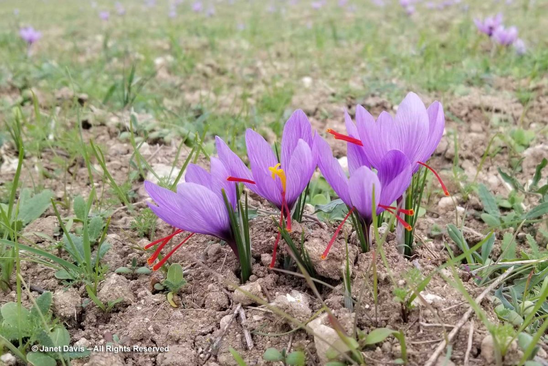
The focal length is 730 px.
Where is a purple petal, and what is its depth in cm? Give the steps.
Location: (191, 209)
Edges: (144, 187), (229, 224)
Apparent size = sqrt((229 - 144)**2 + (224 - 187)**2) = 93 px
True size ~ 4.0 cm
Distance from the camera = focal length * true size / apparent size = 730 * 4.0 / 93 = 31.4 cm
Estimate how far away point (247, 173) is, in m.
0.33
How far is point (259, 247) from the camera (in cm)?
36.1
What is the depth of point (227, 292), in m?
0.35
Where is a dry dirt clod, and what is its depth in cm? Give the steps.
Location: (294, 305)
Edges: (276, 296), (311, 314)
Apparent size = sqrt((311 - 276)**2 + (314 - 296)**2) = 39 px
True size ~ 1.7 cm
Distance from the camera = focal length * true size / apparent size = 730 * 1.7 / 39 = 31.8 cm
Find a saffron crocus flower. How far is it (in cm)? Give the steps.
Location: (273, 170)
Edges: (271, 266), (298, 110)
Apparent size = sqrt((298 - 271)**2 + (266 - 110)**2) = 158 px
True size ~ 7.1 cm
Distance from the camera = focal length * true size / apparent size = 730 * 7.1 / 158 = 32.8 cm
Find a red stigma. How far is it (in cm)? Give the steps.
Location: (336, 234)
Edges: (321, 258), (351, 207)
Apparent size = sqrt((351 - 321)**2 + (258 - 207)**2) = 59 px
True size ~ 2.5 cm
Distance from the camera = focal length * true size / apparent size = 730 * 2.5 / 59 = 30.9 cm
